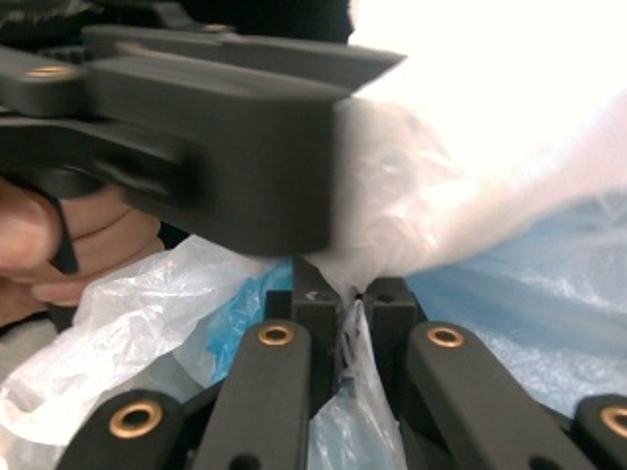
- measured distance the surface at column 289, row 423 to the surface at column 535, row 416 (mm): 43
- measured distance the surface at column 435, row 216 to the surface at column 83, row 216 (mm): 107
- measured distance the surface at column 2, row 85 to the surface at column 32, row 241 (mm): 33
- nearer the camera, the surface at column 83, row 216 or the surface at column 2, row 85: surface at column 2, row 85
